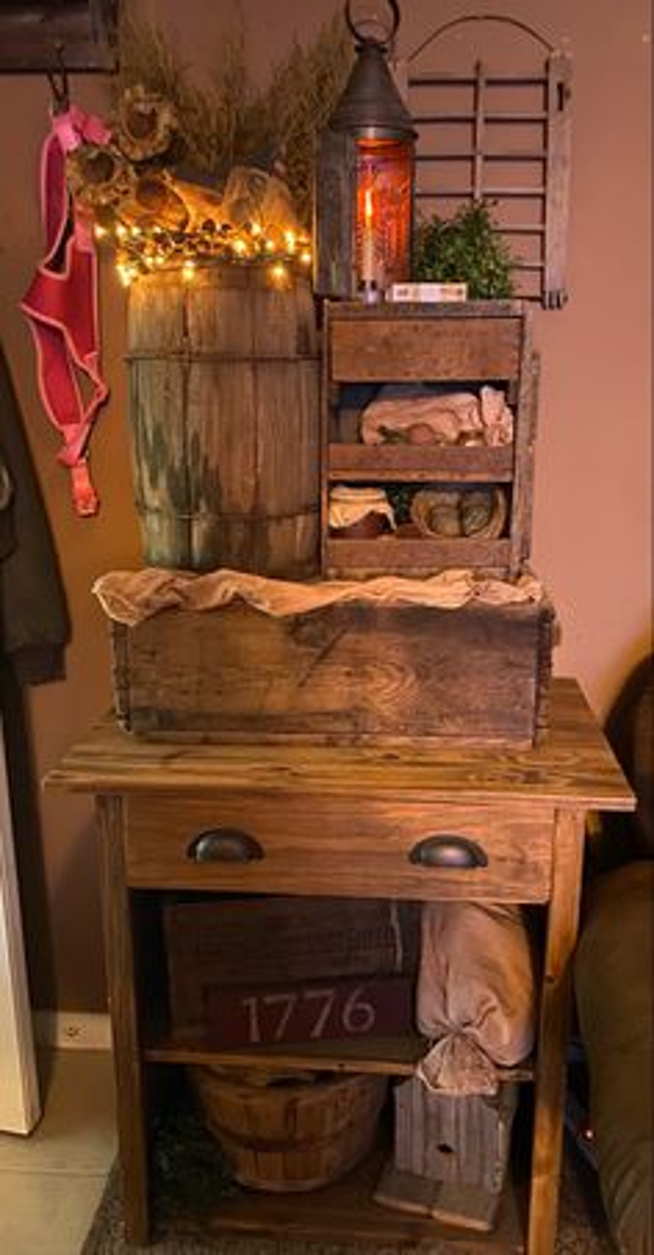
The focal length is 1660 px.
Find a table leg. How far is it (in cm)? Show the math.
Location: (126, 1020)
Edges: (109, 799), (142, 1242)
Span in pixels = sqrt((142 - 109)^2 + (1242 - 799)^2) = 444 px
Actual span ≈ 64.2 cm
Distance from the camera = focal length * actual span / span in pixels = 1660 * 64.2 / 444 = 240.0 cm
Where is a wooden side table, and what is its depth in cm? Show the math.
Location: (342, 857)
Edges: (109, 990), (630, 807)
Span in pixels = sqrt((630 - 109)^2 + (990 - 807)^2) = 552 px
Actual span ≈ 75.2 cm
Distance from the camera = focal length * actual span / span in pixels = 1660 * 75.2 / 552 = 226.1 cm
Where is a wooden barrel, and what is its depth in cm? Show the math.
Location: (225, 419)
Edges: (214, 264), (236, 569)
Span in pixels = sqrt((236 - 214)^2 + (569 - 264)^2) = 306 px
Actual span ≈ 41.8 cm
Distance from the camera = focal length * actual span / span in pixels = 1660 * 41.8 / 306 = 226.8 cm
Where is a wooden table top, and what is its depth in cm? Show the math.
Location: (367, 768)
Edges: (45, 779), (616, 763)
Span in pixels = sqrt((616 - 45)^2 + (779 - 763)^2) = 571 px
Actual span ≈ 77.2 cm
Distance from the camera = focal length * actual span / span in pixels = 1660 * 77.2 / 571 = 224.4 cm
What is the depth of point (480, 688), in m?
2.266
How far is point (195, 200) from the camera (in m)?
2.213
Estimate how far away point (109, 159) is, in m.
2.208
